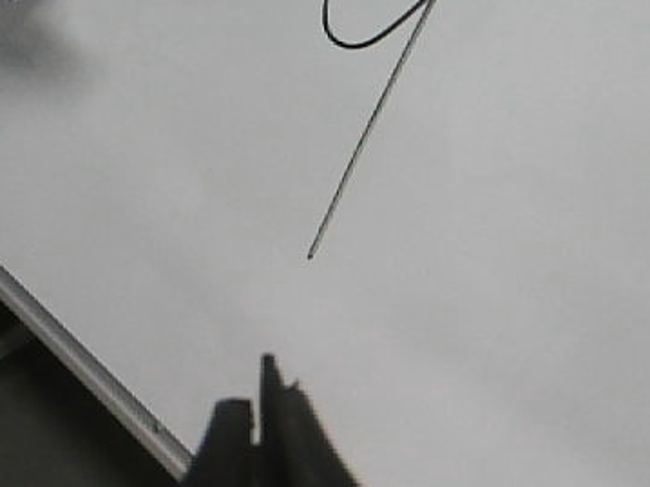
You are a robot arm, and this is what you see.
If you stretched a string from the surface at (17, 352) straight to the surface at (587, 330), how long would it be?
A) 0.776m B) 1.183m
B
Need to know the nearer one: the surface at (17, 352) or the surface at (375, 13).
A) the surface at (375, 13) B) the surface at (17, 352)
A
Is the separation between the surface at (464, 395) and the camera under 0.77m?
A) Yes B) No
A
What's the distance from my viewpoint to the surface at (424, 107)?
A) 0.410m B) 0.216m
A
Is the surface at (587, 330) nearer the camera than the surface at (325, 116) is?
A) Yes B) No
A
